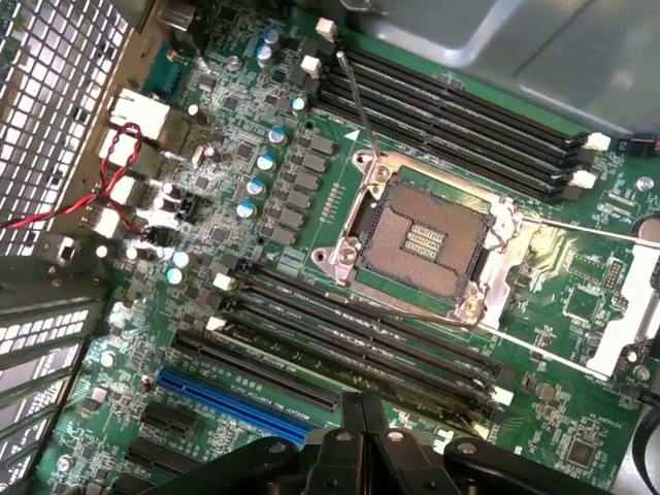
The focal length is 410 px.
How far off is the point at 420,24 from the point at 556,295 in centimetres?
15.8

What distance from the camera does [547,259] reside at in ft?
0.711

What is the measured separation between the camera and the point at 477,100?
0.214 m

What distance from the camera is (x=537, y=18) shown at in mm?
163

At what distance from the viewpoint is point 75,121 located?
170mm

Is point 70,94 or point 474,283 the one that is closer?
point 70,94

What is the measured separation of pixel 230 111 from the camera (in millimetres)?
216

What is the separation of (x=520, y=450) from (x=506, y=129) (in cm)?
17.2

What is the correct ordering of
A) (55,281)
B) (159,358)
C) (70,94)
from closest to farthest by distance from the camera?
1. (70,94)
2. (55,281)
3. (159,358)

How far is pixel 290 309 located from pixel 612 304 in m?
0.173

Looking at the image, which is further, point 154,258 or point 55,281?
point 154,258

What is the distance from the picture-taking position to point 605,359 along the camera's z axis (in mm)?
168

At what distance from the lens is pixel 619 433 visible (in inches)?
8.44

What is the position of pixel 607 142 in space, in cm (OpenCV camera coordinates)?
(13.8, -5.4, 19.9)

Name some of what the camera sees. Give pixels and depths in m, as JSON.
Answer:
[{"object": "CPU socket", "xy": [425, 238], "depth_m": 0.216}]

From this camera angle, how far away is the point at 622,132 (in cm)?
21.0

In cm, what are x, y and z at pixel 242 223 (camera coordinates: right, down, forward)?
(-4.6, -1.5, 21.6)

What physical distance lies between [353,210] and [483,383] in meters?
0.111
